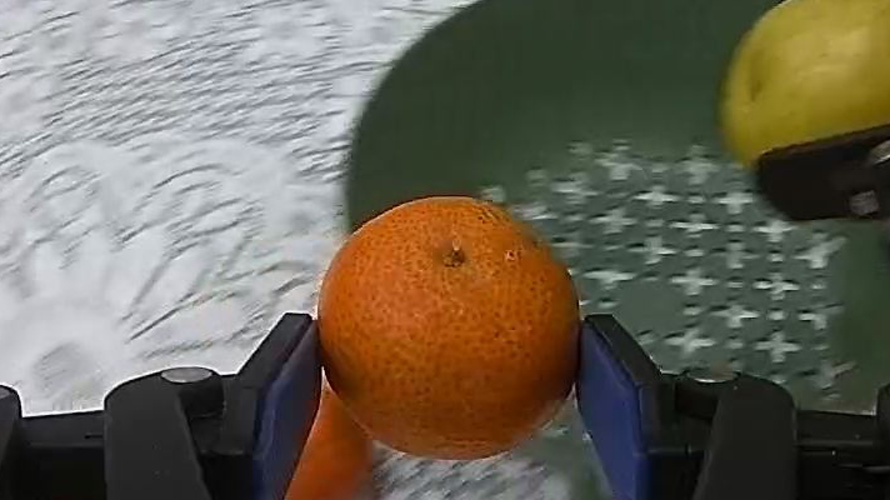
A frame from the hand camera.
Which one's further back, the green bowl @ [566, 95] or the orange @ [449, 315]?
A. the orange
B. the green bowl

B

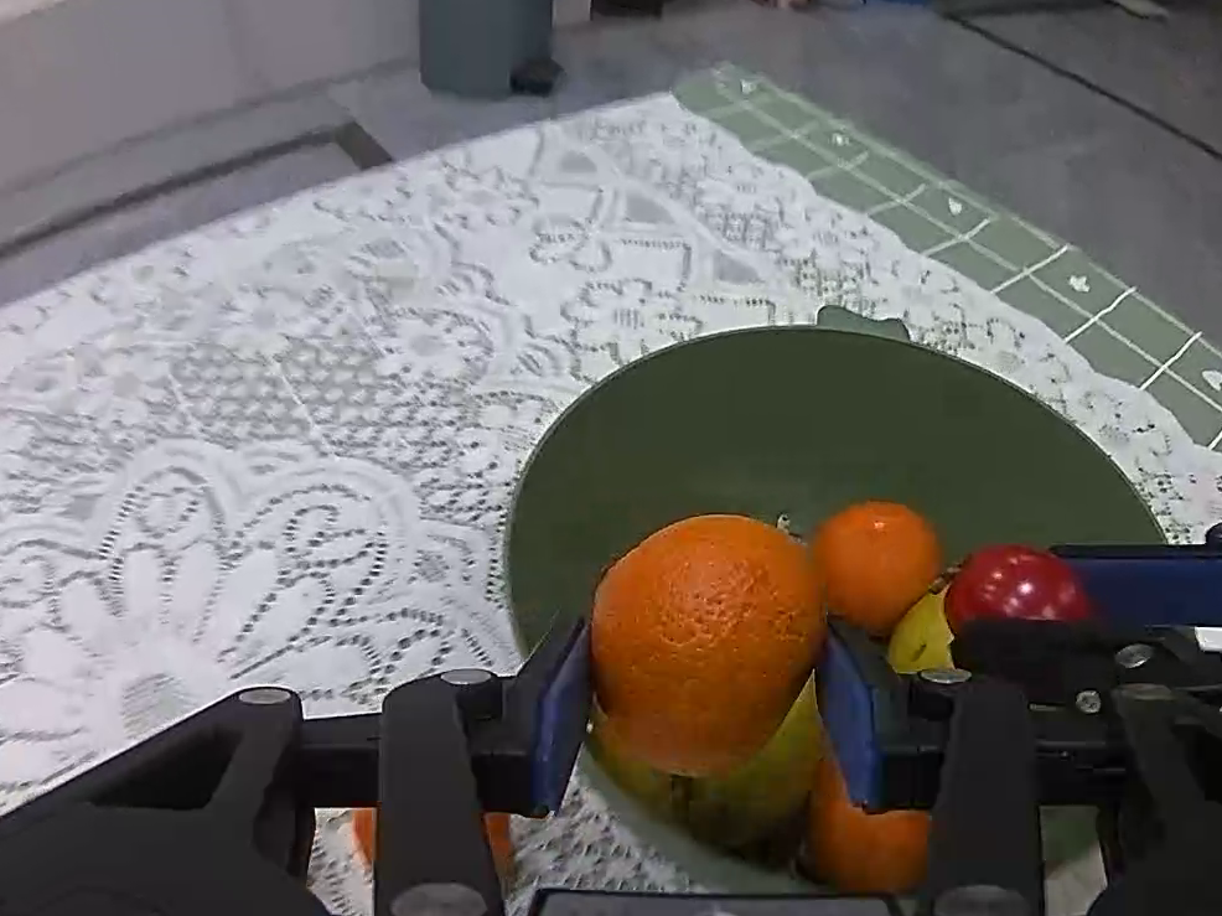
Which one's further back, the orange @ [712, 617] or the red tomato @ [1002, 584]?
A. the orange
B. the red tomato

B

